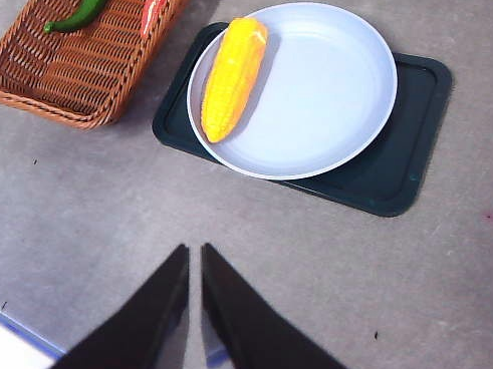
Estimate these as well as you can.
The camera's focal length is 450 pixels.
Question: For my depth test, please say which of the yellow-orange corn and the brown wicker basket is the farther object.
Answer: The brown wicker basket.

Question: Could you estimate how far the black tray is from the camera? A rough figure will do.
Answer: 40 cm.

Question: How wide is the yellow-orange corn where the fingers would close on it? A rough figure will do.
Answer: 4 cm.

